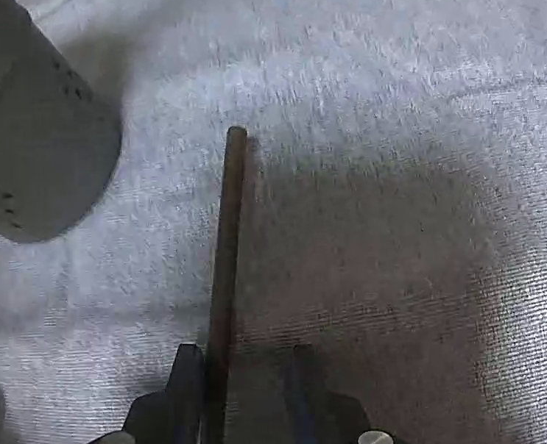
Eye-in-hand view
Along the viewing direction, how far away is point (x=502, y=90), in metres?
About 0.157 m

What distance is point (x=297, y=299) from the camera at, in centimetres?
About 14.1 cm

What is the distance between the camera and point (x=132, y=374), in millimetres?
About 142 mm

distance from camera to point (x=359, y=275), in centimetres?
About 14.0 cm

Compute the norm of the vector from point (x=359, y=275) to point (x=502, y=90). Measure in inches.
About 3.7 in

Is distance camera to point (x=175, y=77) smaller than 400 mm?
Yep

